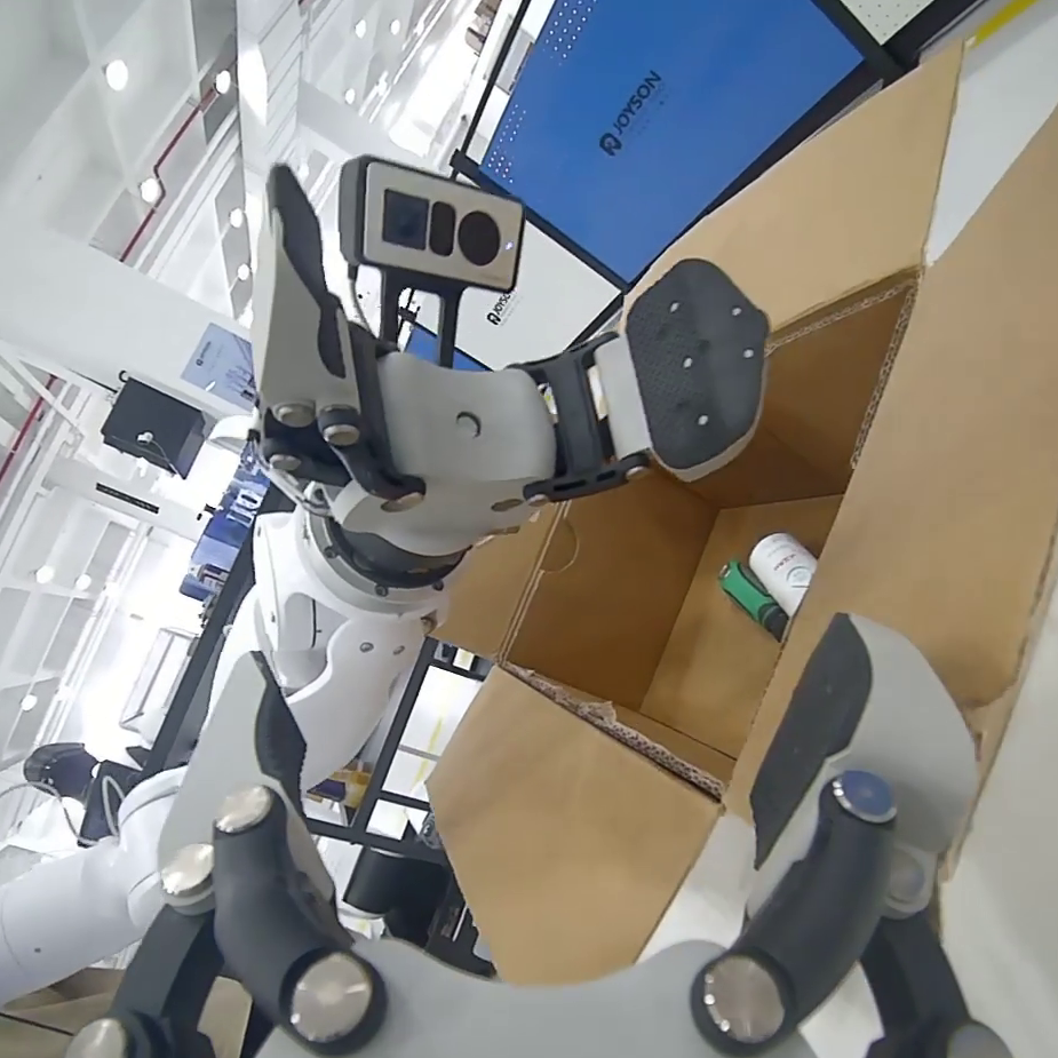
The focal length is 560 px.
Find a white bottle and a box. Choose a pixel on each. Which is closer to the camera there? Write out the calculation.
White bottle: at (781, 565), depth: about 39.1 cm
Box: at (679, 708), depth: about 49.8 cm
Comparison: 39.1 < 49.8
Answer: white bottle
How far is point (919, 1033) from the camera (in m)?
0.069
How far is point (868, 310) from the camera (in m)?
0.251
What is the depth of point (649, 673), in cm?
54.4
